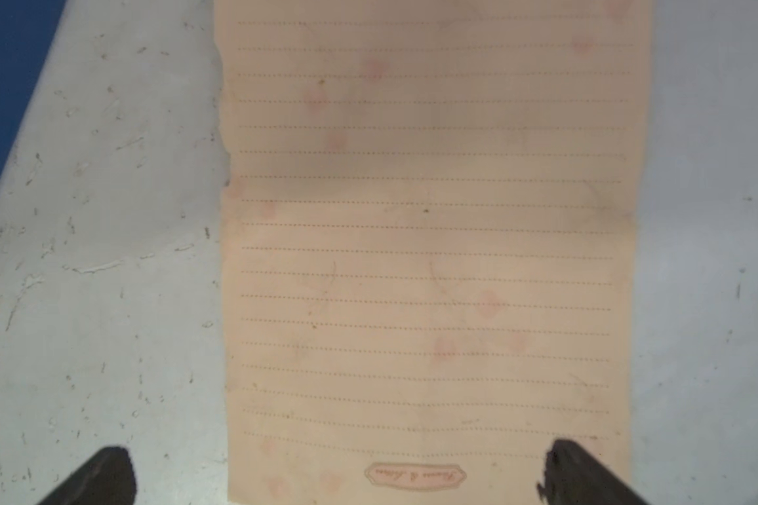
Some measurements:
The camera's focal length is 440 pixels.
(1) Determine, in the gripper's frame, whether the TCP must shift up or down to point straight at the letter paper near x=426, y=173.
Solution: Shift up.
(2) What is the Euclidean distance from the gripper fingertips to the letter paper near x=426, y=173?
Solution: 9.2 centimeters away.
